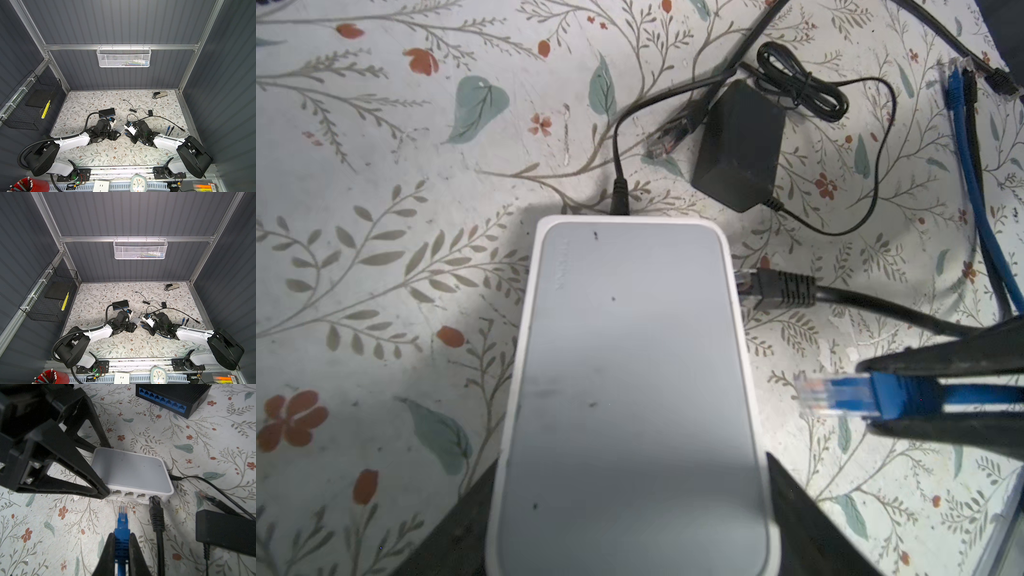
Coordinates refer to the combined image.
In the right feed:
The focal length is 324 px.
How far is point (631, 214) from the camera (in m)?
0.16
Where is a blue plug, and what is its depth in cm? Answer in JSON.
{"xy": [835, 396], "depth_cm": 9.6}
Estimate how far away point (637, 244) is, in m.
0.11
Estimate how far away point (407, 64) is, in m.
0.13
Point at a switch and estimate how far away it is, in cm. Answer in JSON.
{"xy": [636, 373], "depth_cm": 9.3}
